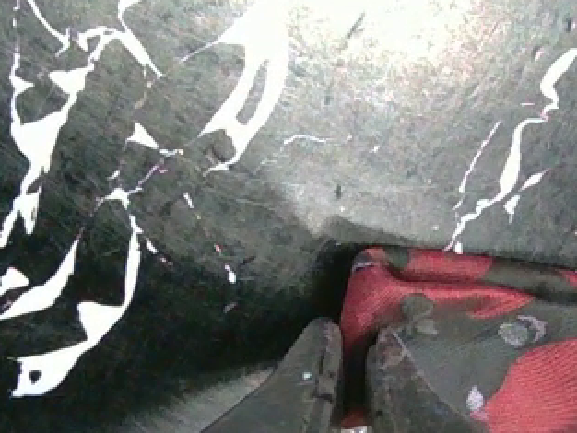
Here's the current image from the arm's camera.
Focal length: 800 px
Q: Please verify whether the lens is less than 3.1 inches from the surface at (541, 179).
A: No
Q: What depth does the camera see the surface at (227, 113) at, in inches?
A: 5.2
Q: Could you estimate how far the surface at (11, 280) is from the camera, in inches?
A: 5.1
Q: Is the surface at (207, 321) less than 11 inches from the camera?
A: Yes
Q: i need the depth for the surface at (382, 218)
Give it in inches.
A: 5.8
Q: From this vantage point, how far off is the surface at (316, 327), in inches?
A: 5.6
